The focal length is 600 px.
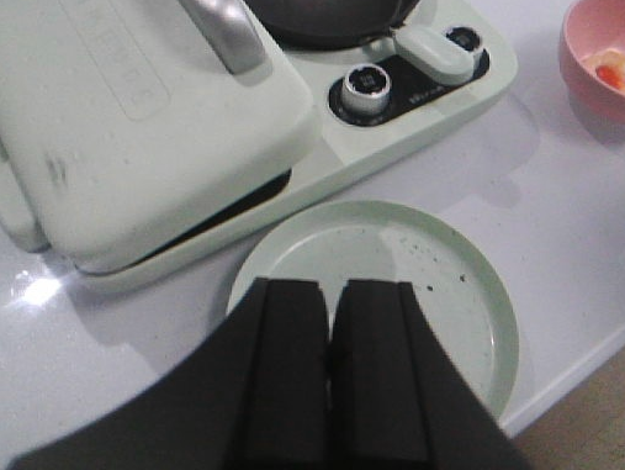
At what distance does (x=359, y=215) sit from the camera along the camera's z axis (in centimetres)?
43.0

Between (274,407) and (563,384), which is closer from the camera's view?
(274,407)

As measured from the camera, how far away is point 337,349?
105mm

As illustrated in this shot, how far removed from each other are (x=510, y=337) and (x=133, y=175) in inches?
9.88

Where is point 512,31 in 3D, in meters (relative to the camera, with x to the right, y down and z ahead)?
(0.184, -0.187, 0.541)

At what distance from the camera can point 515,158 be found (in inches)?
18.66

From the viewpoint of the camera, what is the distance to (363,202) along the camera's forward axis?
1.393ft

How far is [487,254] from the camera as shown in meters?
0.432

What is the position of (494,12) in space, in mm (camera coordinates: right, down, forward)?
(172, -209, 552)

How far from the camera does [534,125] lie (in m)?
0.491

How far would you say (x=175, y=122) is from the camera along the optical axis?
1.089 ft

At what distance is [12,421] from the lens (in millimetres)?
368

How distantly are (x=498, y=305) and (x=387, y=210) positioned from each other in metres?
0.098

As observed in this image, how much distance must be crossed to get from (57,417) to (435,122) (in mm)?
301

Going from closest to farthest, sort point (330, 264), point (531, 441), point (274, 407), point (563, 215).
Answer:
point (274, 407), point (330, 264), point (563, 215), point (531, 441)

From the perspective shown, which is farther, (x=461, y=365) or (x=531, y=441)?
(x=531, y=441)

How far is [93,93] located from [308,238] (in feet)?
0.551

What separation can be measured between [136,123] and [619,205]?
0.357 m

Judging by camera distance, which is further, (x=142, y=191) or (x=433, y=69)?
(x=433, y=69)

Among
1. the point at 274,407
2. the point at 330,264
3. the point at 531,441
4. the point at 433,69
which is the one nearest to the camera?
the point at 274,407

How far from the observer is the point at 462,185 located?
1.508ft

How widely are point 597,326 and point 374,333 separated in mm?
366

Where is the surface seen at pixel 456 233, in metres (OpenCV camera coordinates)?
(0.100, -0.001, 0.417)
